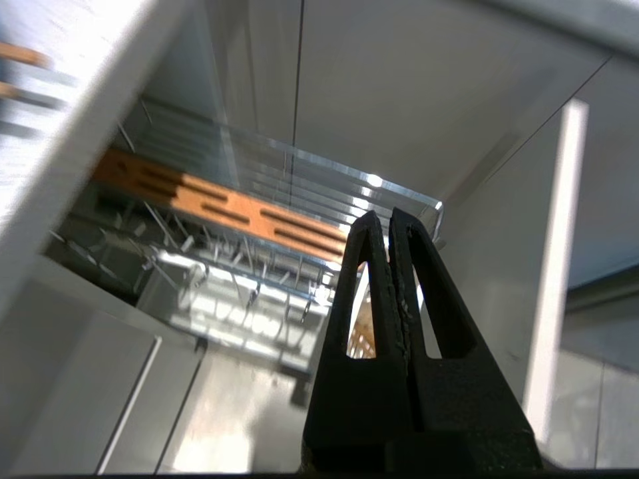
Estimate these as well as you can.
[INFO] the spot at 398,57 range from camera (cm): 50
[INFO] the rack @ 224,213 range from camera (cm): 55
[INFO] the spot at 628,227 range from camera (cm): 67
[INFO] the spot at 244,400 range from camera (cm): 99
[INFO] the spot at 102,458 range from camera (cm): 54
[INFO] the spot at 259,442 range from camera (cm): 98
